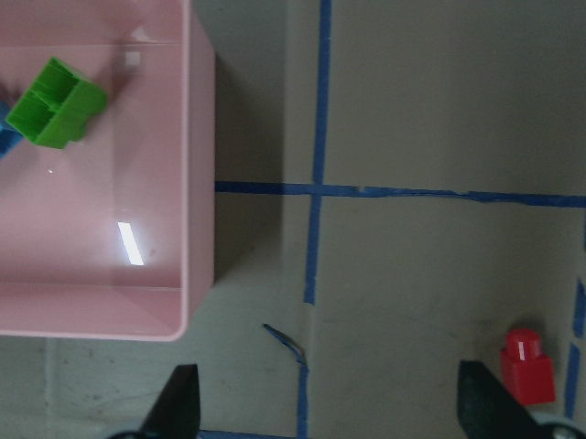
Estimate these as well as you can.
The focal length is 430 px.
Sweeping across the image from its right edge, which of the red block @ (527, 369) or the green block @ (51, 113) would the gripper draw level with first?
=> the red block
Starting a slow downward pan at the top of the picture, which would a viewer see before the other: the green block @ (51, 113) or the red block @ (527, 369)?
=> the green block
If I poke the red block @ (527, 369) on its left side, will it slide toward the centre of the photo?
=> no
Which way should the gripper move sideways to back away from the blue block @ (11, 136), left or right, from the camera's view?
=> right
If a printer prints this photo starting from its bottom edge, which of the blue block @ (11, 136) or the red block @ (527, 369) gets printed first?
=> the red block
